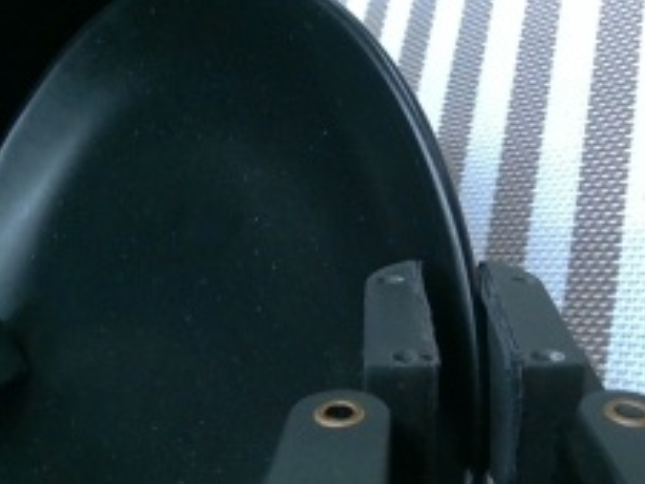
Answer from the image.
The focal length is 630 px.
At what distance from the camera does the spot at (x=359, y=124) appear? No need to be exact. roughly 130 mm
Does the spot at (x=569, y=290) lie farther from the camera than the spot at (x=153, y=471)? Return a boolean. false
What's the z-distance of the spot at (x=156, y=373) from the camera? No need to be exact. roughly 189 mm
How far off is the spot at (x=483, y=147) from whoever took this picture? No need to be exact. roughly 165 mm
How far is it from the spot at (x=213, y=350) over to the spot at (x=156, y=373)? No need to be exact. roughly 24 mm
